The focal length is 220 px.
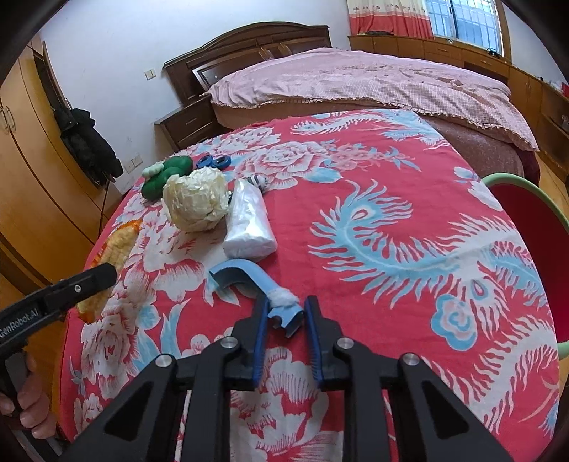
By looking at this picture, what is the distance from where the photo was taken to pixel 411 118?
0.26 metres

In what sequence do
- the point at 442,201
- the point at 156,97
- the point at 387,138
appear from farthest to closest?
1. the point at 156,97
2. the point at 387,138
3. the point at 442,201

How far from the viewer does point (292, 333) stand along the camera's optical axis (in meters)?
0.12

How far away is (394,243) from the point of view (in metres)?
0.14

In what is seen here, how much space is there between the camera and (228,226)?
16.0 centimetres

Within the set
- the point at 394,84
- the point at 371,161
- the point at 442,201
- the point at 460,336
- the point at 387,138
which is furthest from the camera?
the point at 394,84

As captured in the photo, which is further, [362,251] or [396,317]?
[362,251]

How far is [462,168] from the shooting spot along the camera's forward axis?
17.0cm

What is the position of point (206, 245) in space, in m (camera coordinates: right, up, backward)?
(-0.072, 0.001, -0.191)

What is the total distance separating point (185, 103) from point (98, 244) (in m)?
1.79

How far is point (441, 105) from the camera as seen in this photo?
0.43m

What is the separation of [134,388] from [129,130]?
2.08m

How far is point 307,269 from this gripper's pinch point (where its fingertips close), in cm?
3.2

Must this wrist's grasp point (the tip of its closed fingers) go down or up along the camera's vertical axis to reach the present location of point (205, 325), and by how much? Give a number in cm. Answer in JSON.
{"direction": "down", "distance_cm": 1.9}

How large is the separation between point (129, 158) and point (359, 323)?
2104 mm

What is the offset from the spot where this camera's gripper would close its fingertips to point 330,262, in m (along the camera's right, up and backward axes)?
(0.030, 0.026, -0.018)

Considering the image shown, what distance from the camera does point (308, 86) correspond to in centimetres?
79.0

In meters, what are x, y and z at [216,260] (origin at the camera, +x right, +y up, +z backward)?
(-0.058, -0.011, -0.177)

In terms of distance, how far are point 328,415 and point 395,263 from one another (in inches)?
4.04

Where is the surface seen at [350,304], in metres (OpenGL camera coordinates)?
(0.039, -0.035, -0.125)

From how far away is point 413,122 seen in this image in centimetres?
25.2

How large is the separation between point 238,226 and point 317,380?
0.12 meters

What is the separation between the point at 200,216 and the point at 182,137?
1650 mm

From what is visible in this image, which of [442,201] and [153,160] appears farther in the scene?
[153,160]

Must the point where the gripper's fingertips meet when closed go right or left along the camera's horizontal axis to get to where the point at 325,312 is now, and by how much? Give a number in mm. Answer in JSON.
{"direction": "right", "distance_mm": 23}

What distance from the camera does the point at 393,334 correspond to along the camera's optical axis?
4.19 inches
